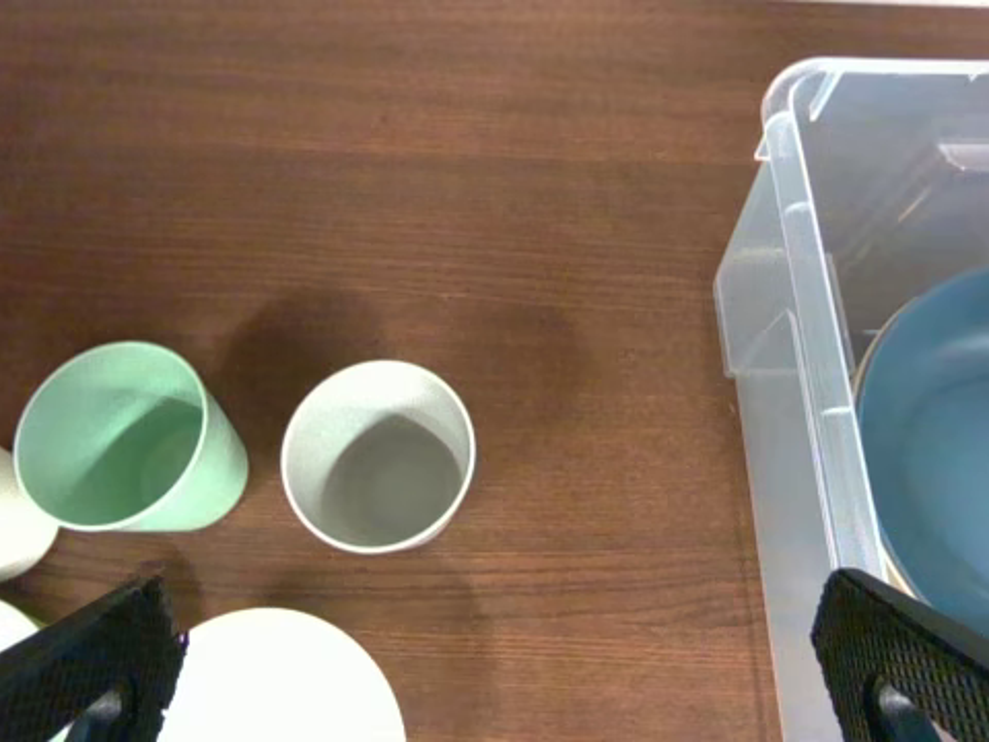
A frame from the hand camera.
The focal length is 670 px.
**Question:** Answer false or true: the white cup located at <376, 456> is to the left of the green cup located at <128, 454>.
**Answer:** false

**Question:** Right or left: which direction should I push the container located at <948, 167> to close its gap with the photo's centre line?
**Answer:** left

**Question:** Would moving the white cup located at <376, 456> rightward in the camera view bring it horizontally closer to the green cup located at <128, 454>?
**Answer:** no

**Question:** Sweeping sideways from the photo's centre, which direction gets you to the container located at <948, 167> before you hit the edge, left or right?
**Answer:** right

